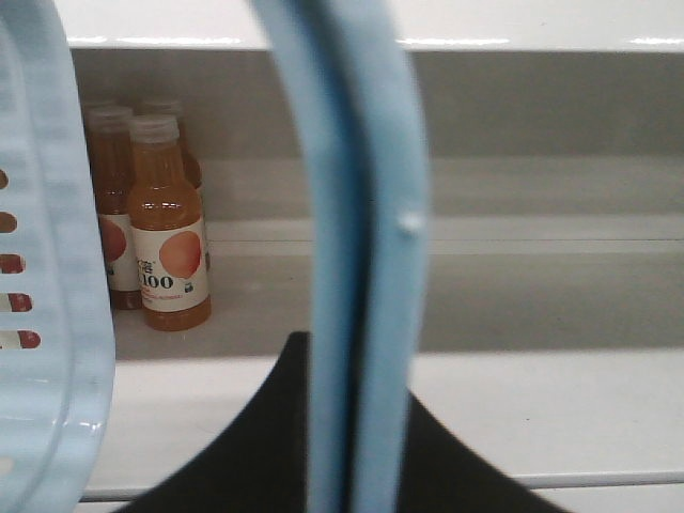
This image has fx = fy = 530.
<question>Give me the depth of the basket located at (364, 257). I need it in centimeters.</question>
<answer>About 6.6 centimeters.</answer>
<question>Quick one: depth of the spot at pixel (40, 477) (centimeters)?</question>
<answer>20.9 centimeters from the camera.</answer>
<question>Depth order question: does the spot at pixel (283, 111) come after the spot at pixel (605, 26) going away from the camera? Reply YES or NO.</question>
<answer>YES</answer>
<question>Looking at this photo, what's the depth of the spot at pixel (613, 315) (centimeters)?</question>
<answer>Around 54.2 centimeters.</answer>
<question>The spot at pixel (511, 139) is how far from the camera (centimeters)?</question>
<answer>It's about 60.9 centimeters away.</answer>
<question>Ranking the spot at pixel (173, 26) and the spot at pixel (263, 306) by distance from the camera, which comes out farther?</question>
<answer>I think the spot at pixel (263, 306).</answer>
